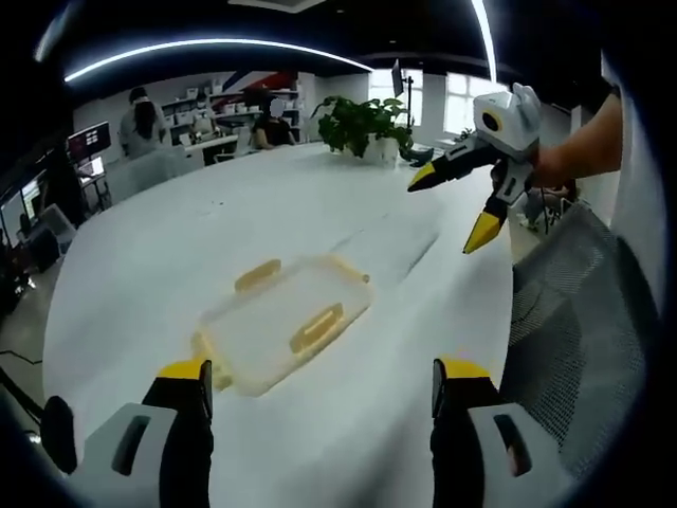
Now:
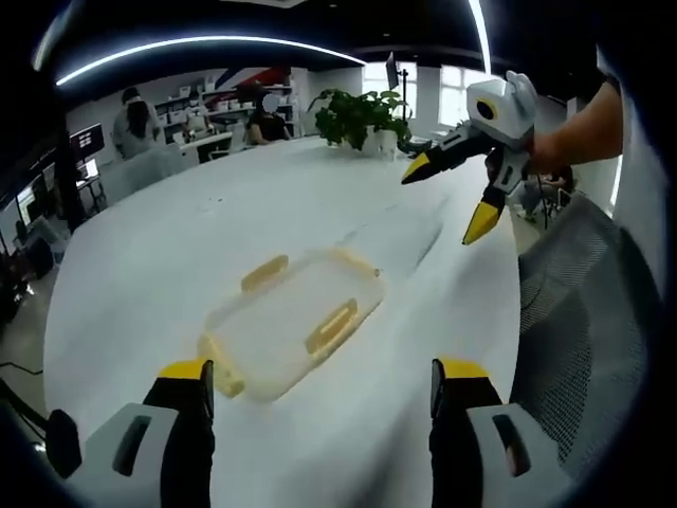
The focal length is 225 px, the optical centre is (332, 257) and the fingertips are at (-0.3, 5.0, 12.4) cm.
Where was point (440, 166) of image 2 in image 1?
[446, 176]
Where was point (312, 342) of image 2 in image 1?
[296, 342]
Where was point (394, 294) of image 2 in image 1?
[382, 300]
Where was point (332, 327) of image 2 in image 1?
[316, 329]
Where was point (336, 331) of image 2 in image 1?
[321, 333]
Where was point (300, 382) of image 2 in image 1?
[284, 380]
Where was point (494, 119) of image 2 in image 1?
[499, 130]
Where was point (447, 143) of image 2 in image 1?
[454, 153]
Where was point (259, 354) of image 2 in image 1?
[248, 352]
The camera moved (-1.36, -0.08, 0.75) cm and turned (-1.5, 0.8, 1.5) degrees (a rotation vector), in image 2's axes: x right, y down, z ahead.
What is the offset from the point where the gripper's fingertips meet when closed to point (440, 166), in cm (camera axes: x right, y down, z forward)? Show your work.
In image 1: (446, 176)
Lens distortion: too large to triangulate
Estimated depth ≈ 24.4 cm
Right of the camera ≈ 13.7 cm
Down from the camera ≈ -11.4 cm
From the fingertips = (right, down, depth) − fingertips = (13.7, -11.4, 24.4) − (-0.3, 5.0, 12.4) = (14.0, -16.4, 12.0) cm
Between the fingers? no
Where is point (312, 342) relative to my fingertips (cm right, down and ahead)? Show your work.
In image 1: (296, 342)
Lens distortion: small
With the camera's turn undone = (296, 342) rotated by (1.5, -0.8, -1.5) degrees = (295, 336)
Parallax in x = 295 − 312 = -17 px
Pixels from centre = 295 − 332 = -37 px
Depth = (focal length × move right − pixels from centre × move ahead) / parallax = (225 × (-1.36) − (-37) × 0.75) / (-17) = (-306 − (-27.75)) / (-17) = -278.25 / (-17) = 16.4 cm
Right of the camera ≈ -1.5 cm
Down from the camera ≈ 6.6 cm
From the fingertips = (right, down, depth) − fingertips = (-1.5, 6.6, 16.4) − (-0.3, 5.0, 12.4) = (-1.2, 1.6, 4.0) cm
Between the fingers? no
